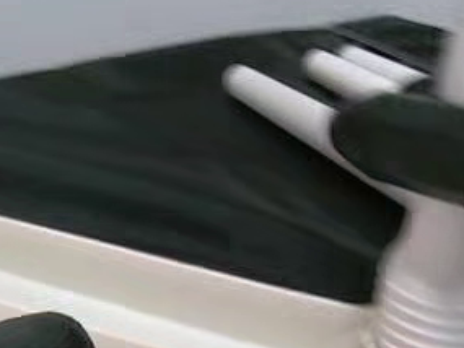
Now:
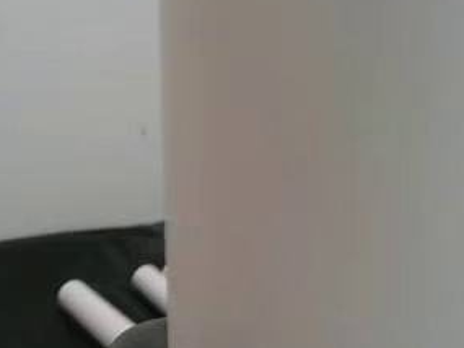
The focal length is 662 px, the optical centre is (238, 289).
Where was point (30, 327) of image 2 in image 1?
[201, 114]
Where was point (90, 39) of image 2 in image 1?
out of view
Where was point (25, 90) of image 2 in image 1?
out of view
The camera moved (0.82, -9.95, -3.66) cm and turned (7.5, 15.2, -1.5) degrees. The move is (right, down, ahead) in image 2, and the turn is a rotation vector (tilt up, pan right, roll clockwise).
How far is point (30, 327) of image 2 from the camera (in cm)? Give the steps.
Same point in image 1: (201, 114)
Lens distortion: small
With the camera's turn undone = (201, 114) rotated by (-7.5, -15.2, 1.5) degrees = (25, 195)
Disparity in y = 195 − 327 = -132 px
Pixels from centre = 195 − 289 = -94 px
Depth = (focal length × move down − pixels from centre × move ahead) / disparity = (662 × (-9.95) − (-94) × (-3.66)) / (-132) = (-6586.9 − 344.04) / (-132) = -6930.94 / (-132) = 52.5 cm
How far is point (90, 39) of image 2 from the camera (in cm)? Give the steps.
Same point in image 1: out of view, so can't triangulate
Depth by eye ≈ 61.2 cm
